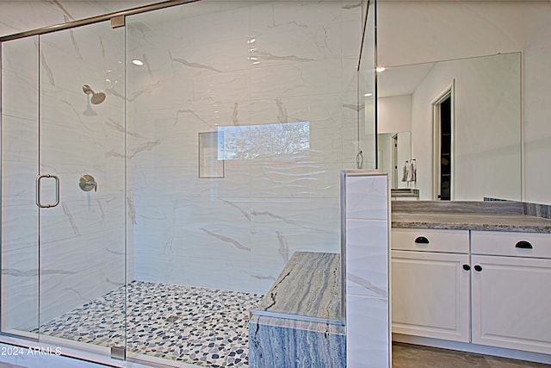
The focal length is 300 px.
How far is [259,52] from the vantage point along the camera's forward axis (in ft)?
8.99

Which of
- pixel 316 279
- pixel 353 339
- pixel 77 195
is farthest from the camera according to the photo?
pixel 77 195

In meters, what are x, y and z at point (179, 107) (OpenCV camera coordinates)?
(-0.95, -0.76, 2.95)

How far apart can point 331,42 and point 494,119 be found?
4.55 feet

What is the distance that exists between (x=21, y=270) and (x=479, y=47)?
359 centimetres

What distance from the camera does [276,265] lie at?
2713 mm

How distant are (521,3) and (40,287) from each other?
393cm

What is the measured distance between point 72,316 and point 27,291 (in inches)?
14.0

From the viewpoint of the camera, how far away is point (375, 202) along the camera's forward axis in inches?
40.9

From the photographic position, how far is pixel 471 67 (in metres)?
2.15

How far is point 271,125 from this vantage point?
2.73 metres

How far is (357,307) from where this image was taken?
3.48 ft

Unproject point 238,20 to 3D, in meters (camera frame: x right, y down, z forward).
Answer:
(-0.34, -1.53, 2.79)

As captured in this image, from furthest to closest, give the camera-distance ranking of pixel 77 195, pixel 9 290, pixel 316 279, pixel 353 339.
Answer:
pixel 77 195
pixel 9 290
pixel 316 279
pixel 353 339

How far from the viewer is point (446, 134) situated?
2203 millimetres

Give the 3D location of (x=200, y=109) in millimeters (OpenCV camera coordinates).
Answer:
(-731, -718, 2900)

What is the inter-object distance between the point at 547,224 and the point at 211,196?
2.44 meters

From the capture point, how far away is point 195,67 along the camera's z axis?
2908mm

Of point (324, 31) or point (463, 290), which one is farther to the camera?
point (324, 31)

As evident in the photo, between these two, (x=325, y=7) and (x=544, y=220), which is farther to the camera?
(x=325, y=7)

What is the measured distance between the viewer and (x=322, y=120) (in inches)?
102

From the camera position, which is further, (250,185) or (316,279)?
(250,185)

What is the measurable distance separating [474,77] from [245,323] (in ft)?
7.94
